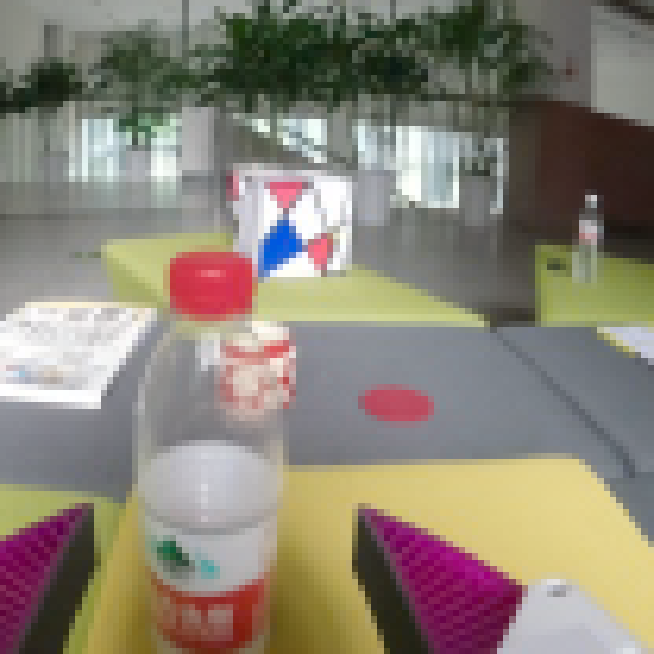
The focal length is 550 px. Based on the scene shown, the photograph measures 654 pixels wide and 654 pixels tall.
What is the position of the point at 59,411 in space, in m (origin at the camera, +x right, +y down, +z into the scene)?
(-0.303, 0.101, 0.575)

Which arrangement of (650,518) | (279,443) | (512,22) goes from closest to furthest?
1. (279,443)
2. (650,518)
3. (512,22)

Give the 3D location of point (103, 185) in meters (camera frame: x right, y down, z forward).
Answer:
(-2.491, -1.616, 5.730)

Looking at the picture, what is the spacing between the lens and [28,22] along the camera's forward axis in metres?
6.431

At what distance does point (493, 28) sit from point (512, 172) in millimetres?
1424

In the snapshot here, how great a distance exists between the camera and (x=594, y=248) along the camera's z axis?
4.360ft

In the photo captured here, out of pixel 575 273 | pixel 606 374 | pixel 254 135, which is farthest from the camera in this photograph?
pixel 254 135

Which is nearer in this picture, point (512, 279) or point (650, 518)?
point (650, 518)

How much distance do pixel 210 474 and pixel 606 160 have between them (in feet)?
17.885

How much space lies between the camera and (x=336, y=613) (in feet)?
1.070

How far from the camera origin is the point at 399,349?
858mm

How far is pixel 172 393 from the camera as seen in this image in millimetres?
194

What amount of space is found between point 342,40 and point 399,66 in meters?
0.462

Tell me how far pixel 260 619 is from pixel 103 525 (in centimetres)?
22.6

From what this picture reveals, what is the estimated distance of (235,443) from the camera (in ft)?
0.656

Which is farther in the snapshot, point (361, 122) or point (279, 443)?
point (361, 122)

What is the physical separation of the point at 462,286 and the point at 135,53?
4.798 metres

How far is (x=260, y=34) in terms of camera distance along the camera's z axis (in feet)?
11.266

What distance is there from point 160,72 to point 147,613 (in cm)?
631.3

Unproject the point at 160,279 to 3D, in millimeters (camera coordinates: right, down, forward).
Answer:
(-348, -99, 1119)

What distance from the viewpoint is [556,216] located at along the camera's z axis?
4645 millimetres

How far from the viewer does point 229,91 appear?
3.570m
